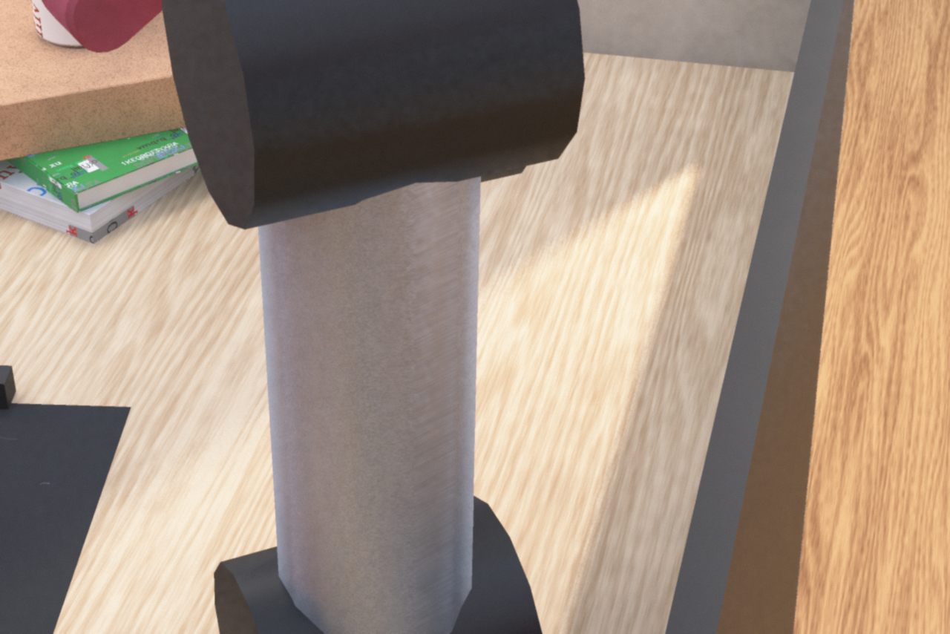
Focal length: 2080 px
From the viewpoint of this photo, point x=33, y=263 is 4.3 ft away.
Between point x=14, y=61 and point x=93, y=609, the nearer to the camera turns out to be point x=93, y=609.
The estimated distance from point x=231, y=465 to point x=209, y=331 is 0.4 ft.
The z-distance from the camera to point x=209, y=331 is 4.1 ft.
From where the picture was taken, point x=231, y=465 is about 3.7 ft away.
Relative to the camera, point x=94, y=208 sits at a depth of 4.3 ft.
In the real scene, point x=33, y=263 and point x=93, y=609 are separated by 1.1 ft, point to point.
